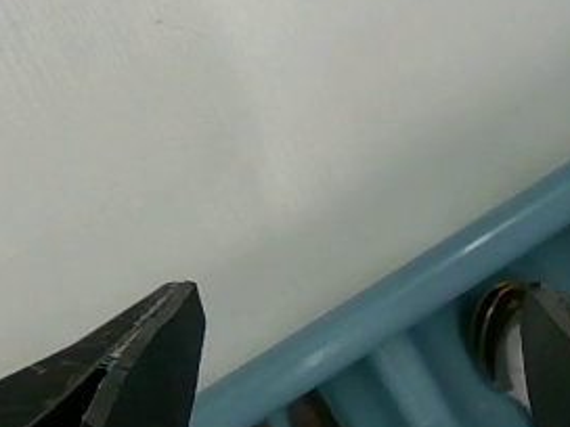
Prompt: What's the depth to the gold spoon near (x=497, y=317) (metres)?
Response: Approx. 0.367 metres.

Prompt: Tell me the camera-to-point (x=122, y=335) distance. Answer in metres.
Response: Approx. 0.116 metres.

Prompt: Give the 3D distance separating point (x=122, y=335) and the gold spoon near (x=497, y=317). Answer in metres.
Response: Approx. 0.279 metres.

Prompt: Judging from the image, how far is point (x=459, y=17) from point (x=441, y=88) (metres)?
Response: Approx. 0.034 metres.

